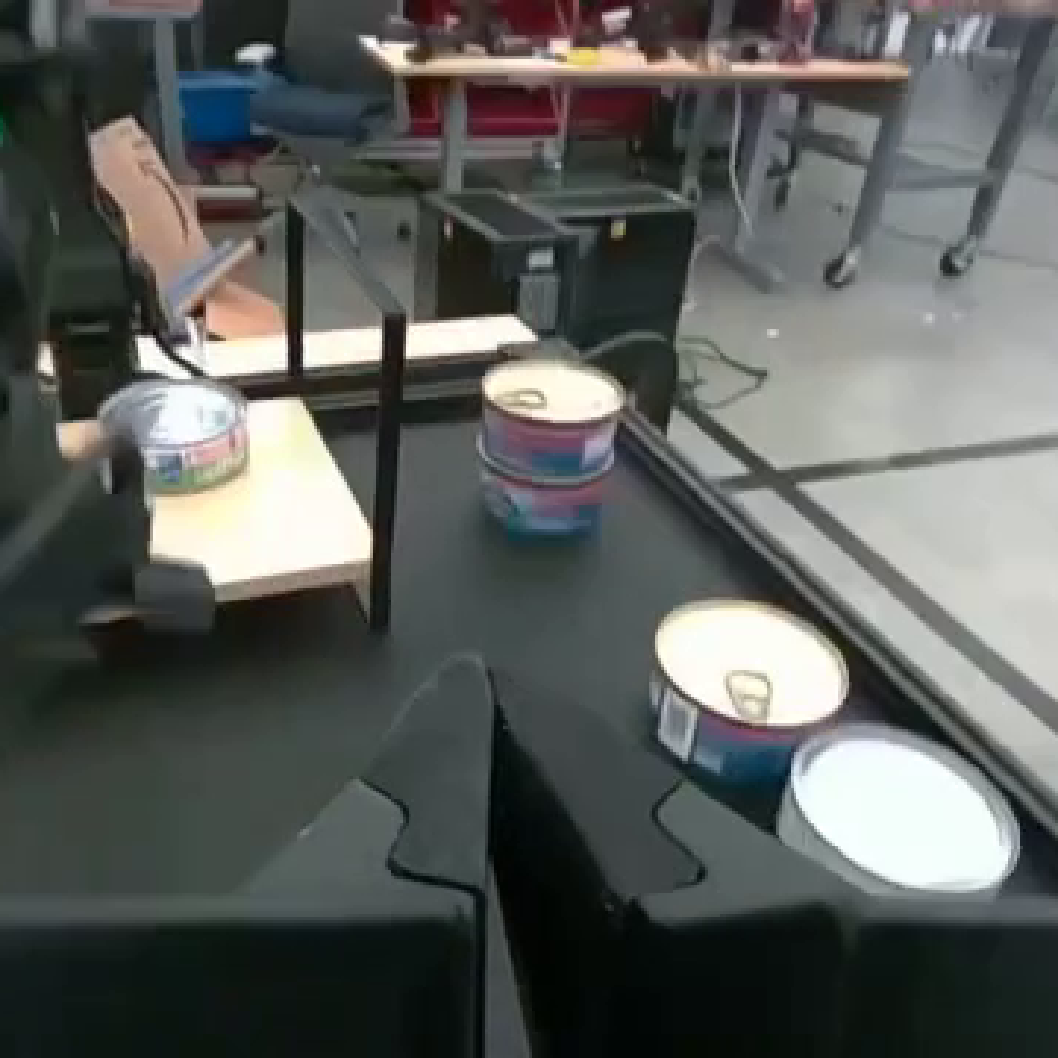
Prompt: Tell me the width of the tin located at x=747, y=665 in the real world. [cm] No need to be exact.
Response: My estimate is 8 cm.

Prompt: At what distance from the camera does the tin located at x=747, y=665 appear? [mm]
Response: Approximately 435 mm.

